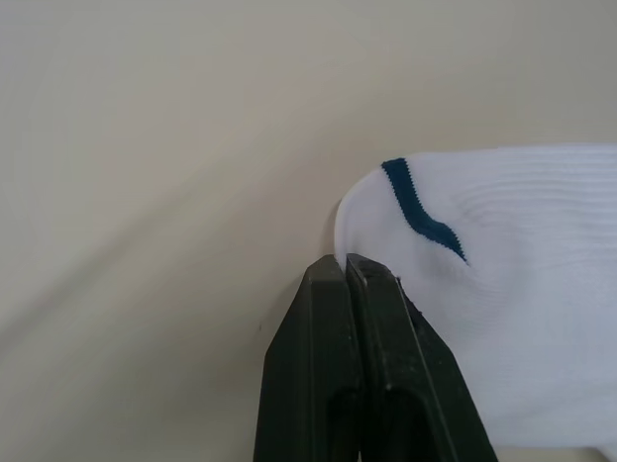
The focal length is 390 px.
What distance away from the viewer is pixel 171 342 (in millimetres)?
97

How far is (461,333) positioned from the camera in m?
0.104

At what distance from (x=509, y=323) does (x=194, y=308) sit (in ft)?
0.277

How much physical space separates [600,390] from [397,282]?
7.7 cm

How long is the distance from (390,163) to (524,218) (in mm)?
42

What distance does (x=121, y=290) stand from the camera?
10.3 cm

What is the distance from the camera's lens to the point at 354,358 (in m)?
0.061

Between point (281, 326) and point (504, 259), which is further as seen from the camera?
point (504, 259)

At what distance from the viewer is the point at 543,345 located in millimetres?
107

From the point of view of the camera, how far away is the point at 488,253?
0.360ft

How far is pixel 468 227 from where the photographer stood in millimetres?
111

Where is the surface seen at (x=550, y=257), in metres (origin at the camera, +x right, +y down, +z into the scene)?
(0.069, 0.008, 0.112)

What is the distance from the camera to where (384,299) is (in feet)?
0.231

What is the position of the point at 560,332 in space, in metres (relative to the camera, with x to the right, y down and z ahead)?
(0.070, 0.028, 0.108)

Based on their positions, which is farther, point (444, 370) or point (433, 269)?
point (433, 269)

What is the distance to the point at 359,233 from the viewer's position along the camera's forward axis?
10.6cm

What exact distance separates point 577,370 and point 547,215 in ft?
0.143

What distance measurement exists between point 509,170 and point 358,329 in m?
0.081

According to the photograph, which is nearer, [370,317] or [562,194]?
[370,317]

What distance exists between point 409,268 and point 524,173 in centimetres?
4.9

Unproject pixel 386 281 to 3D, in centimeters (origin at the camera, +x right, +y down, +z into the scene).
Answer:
(1.5, 1.0, 7.6)
